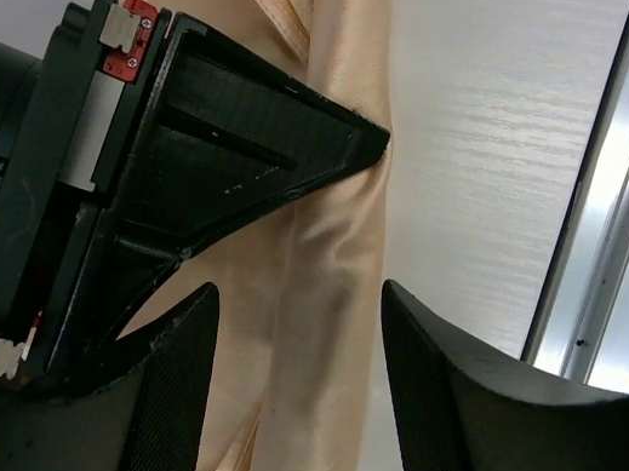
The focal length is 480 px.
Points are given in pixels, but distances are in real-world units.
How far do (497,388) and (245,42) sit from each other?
16.6 cm

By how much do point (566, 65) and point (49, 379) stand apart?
177 millimetres

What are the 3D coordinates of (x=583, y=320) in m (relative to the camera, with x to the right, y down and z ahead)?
(0.094, 0.030, 0.167)

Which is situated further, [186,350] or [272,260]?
[272,260]

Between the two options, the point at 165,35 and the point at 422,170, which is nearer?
the point at 165,35

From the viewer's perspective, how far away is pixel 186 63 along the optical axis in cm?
12.3

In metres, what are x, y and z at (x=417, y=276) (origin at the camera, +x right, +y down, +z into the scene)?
(0.039, 0.016, 0.181)

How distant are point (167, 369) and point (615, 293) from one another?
0.150m

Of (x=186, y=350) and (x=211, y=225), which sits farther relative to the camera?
(x=211, y=225)

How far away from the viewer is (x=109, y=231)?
0.119 m

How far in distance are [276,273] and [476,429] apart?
131 mm

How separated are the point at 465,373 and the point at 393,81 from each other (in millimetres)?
127

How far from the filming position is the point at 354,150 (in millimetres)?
156

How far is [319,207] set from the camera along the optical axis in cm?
17.1

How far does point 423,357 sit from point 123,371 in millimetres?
59

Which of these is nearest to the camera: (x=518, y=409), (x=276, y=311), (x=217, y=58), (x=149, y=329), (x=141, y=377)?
(x=518, y=409)

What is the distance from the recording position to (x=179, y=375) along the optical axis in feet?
0.333

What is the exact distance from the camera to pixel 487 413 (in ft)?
0.218

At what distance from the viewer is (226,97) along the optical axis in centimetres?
13.1

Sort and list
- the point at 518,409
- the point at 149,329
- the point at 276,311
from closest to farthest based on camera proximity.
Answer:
the point at 518,409
the point at 149,329
the point at 276,311

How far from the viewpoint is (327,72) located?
169mm

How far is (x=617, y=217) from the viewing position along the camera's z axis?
163 mm

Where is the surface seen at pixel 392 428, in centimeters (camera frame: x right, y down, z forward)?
(3.0, 7.6, 18.8)
